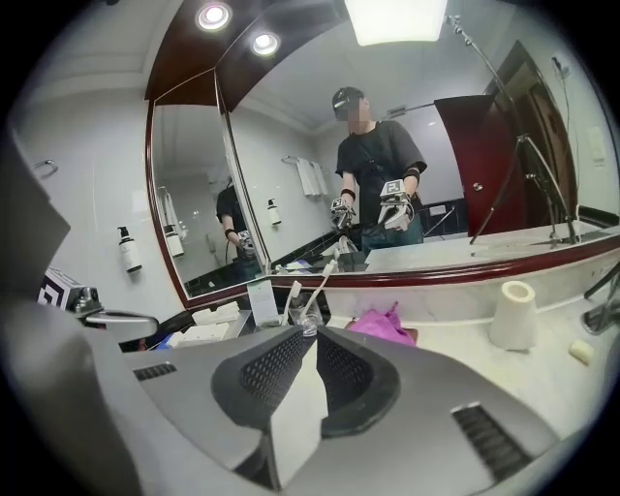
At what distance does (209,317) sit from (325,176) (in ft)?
5.544

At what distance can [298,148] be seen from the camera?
51.79 inches

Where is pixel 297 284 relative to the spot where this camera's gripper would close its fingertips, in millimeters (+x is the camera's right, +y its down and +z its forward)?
(-22, 15, 199)

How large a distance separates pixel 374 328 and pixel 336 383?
235 millimetres

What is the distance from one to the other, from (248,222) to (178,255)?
444 mm

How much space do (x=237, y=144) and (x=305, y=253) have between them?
37.16 inches

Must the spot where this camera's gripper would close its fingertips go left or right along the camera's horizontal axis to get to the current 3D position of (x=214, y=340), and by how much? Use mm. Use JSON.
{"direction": "left", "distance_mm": 272}

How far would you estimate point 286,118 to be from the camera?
3.785ft

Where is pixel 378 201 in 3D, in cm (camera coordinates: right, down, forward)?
(39.5, -30.5, 79.3)

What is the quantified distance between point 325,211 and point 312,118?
3.578ft

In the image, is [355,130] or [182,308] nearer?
[182,308]

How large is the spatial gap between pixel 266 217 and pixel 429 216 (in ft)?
7.281

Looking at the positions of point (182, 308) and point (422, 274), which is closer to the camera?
point (422, 274)

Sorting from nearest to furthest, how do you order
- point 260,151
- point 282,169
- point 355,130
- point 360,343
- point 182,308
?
point 360,343 < point 182,308 < point 355,130 < point 260,151 < point 282,169

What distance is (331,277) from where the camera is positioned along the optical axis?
35.7 centimetres

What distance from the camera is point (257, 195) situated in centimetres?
87.1

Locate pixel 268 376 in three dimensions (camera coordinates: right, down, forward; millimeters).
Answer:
(-23, 66, 62)

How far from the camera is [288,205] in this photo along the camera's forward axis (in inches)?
43.29

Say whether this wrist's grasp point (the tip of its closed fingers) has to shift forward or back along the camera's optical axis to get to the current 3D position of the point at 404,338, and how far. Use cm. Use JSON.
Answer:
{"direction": "forward", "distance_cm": 12.3}

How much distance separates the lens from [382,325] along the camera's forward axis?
273 mm

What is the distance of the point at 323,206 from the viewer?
1.550 meters

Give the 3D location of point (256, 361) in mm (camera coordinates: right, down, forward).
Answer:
(-25, 50, 55)

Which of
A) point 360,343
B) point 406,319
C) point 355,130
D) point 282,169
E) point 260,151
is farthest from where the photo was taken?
point 282,169

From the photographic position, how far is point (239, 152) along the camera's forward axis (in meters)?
0.775

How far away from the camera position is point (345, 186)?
86.2 cm

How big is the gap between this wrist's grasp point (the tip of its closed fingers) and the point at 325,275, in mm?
240

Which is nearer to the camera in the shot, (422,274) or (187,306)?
(422,274)
